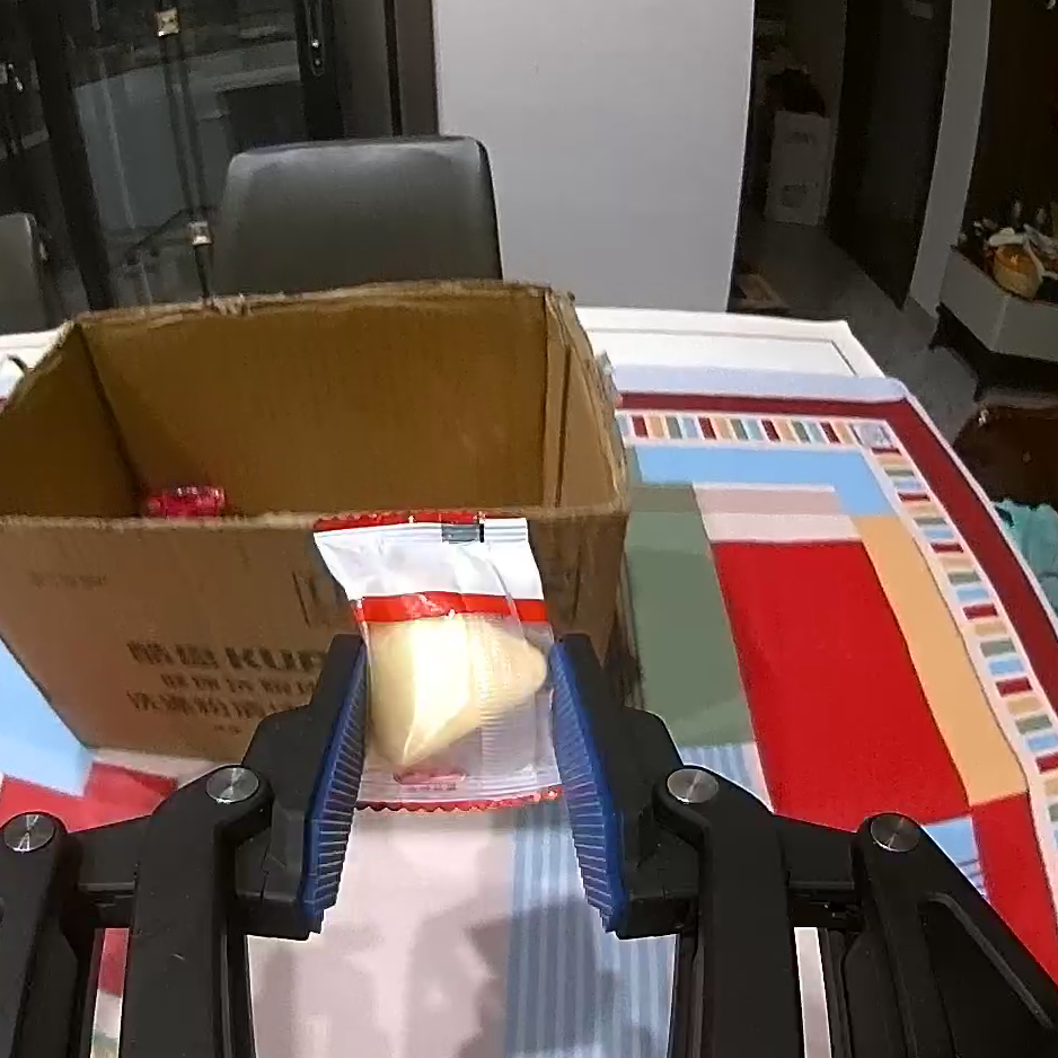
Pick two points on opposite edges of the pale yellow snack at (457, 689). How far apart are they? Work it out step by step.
True size ~ 2.1 cm
Edges: (450, 616), (463, 736)
Size in the image = sqrt((463 - 450)**2 + (736 - 616)**2) = 121 px
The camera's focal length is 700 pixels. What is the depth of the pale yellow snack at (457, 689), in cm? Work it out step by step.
Depth = focal length * true size / size in the image = 700 * 2.1 / 121 = 12.1 cm
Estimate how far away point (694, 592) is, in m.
0.344
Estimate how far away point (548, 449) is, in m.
0.325
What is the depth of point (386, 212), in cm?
83.3
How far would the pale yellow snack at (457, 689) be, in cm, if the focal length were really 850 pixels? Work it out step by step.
Depth = focal length * true size / size in the image = 850 * 2.1 / 121 = 14.8 cm
